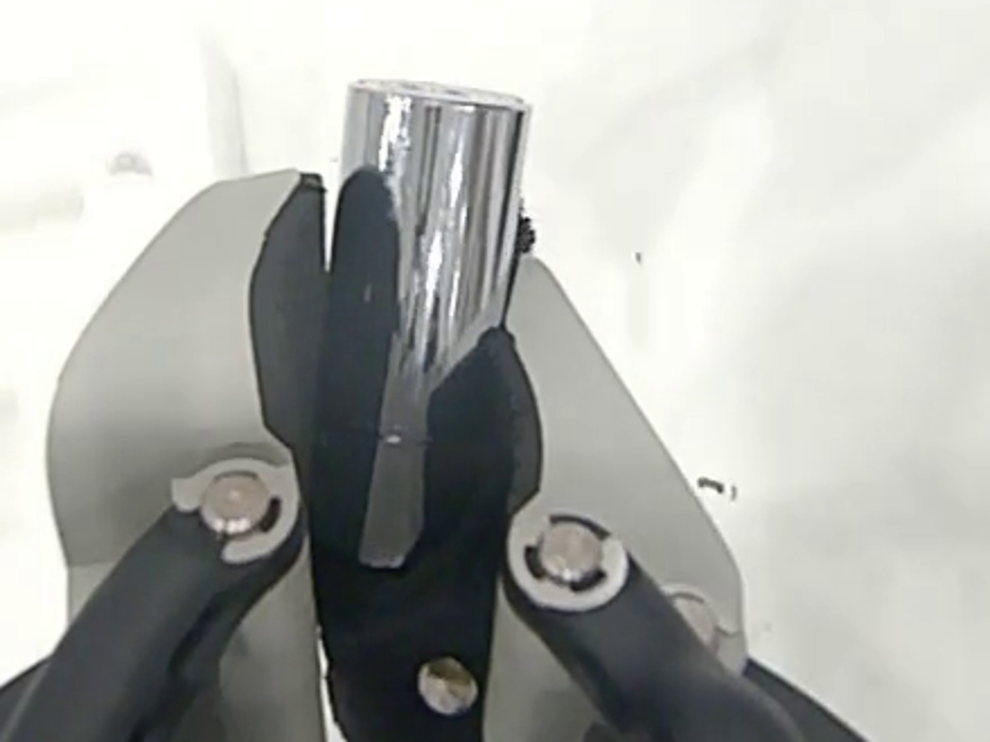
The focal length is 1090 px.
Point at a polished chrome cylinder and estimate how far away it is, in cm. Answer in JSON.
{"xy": [443, 149], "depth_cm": 10.5}
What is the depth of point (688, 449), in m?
0.34
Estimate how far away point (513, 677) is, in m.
0.09
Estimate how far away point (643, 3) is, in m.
0.39
